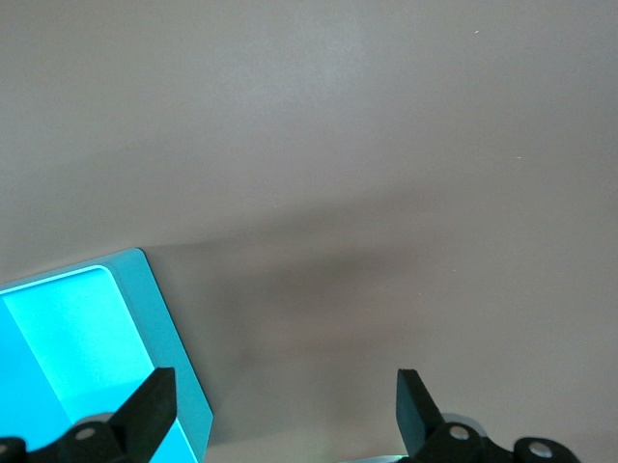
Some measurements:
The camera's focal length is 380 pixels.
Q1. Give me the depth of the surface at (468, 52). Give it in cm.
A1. around 45.2 cm

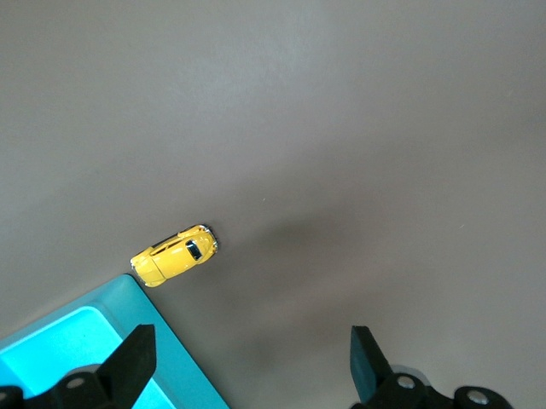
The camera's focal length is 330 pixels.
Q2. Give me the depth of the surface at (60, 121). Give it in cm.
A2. around 38.2 cm

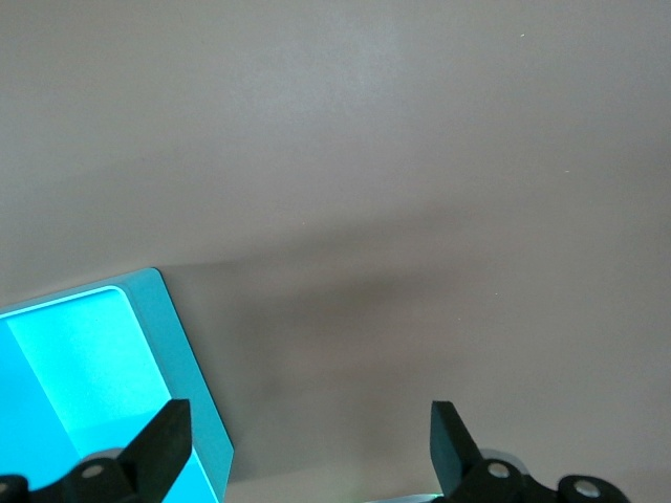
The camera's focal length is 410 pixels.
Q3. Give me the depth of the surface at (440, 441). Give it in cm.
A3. around 13.4 cm

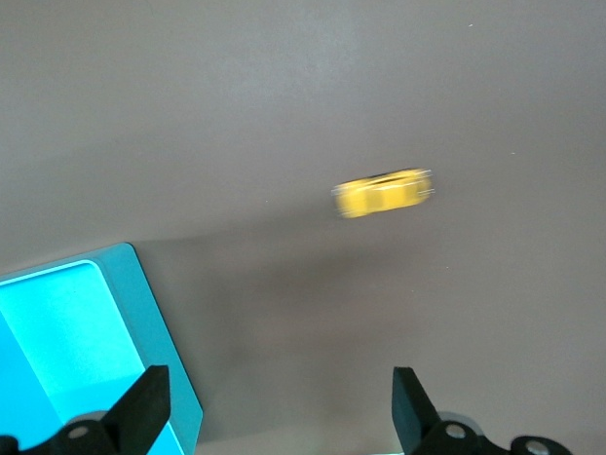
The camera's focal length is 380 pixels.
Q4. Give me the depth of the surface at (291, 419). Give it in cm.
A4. around 59.4 cm

